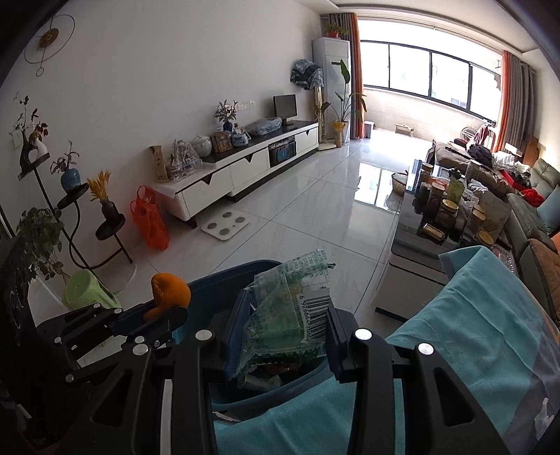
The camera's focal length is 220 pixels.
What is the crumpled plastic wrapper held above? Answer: The wrapper is held above a dark, rounded tub.
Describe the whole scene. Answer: A black gripper holds a crumpled, clear and greenish plastic wrapper above a dark tub in a bright living room with a shiny tiled floor. A long white cabinet with things on top runs along the left wall, and plants sit on a black stand nearby. On the right are a table with a teal covering, a dark table crowded with jars, and a sofa, with a wide window at the back.
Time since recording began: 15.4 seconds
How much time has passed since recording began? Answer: 15.4 seconds
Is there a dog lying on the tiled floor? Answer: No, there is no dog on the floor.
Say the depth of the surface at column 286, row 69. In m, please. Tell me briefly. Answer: Maybe 2.0 m.
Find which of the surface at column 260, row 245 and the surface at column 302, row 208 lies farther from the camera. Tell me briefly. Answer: The surface at column 302, row 208 is the farther one.
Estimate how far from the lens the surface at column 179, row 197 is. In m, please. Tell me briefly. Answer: 1.3 m.
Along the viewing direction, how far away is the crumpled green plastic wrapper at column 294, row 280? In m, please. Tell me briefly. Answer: 0.1 m from the camera.
